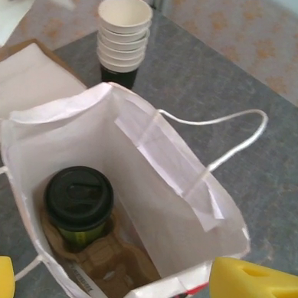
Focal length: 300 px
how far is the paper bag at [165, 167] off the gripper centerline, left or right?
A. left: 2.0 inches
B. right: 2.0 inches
B.
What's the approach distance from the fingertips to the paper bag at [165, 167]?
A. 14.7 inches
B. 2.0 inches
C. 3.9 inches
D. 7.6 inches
D.
